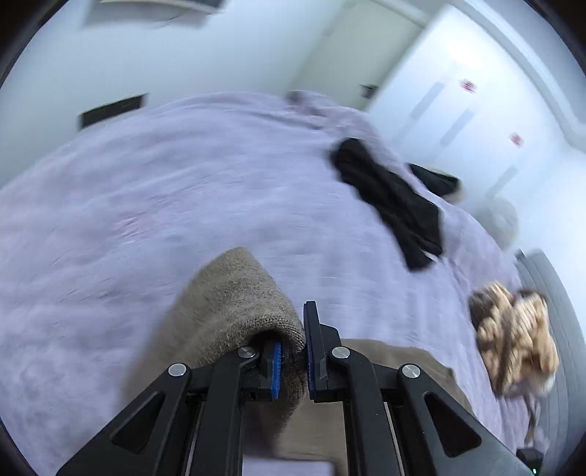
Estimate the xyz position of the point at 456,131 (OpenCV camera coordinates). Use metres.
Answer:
(1.452, -1.051, 1.418)

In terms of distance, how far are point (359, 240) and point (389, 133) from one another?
1850 millimetres

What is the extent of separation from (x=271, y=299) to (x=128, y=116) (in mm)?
460

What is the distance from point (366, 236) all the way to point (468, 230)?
697 mm

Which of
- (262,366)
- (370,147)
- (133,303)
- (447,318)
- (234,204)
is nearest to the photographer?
(262,366)

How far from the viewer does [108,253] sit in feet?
0.58

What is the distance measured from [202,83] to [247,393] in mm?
1680

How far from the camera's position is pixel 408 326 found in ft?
1.16

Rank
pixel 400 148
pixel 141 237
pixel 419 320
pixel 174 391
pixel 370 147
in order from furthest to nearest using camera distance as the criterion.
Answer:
pixel 400 148 > pixel 370 147 > pixel 419 320 > pixel 141 237 > pixel 174 391

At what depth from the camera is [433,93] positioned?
4.388ft

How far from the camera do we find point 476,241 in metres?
0.76

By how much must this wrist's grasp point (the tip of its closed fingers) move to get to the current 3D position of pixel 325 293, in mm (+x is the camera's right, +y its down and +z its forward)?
(42, 23, 162)

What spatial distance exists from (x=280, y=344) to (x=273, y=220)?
252mm

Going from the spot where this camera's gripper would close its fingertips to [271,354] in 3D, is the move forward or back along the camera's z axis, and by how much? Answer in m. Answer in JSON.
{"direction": "back", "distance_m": 0.052}

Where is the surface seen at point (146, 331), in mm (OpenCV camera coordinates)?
(-130, 73, 160)

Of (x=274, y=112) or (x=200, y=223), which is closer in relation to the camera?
(x=200, y=223)

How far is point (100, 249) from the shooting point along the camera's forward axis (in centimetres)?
17.1

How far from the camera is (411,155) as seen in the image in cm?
176.3

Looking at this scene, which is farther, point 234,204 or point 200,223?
point 234,204

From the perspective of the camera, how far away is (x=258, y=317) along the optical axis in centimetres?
8.7

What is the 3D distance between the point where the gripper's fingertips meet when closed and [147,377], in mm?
142

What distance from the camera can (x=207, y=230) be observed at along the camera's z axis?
0.847 ft

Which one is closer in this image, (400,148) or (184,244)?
(184,244)

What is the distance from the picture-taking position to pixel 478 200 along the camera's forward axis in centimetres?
164.1

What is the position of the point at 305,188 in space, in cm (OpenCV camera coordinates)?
(2.3, -11.7, 42.8)

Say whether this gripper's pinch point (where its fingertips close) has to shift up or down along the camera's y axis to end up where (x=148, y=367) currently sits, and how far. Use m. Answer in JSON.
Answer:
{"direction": "down", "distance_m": 0.065}

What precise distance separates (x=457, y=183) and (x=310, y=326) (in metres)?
2.12
